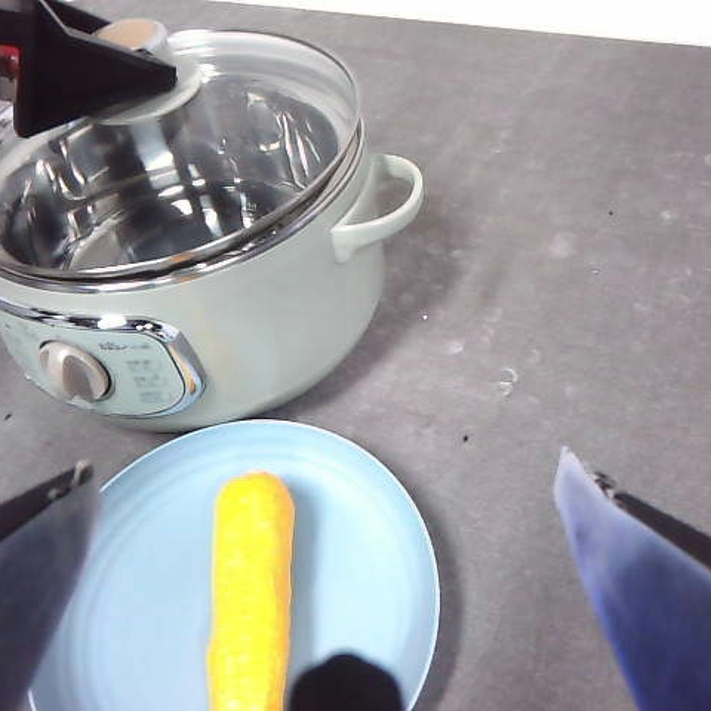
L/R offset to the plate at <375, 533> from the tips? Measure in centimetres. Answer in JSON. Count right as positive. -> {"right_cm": 2.2}
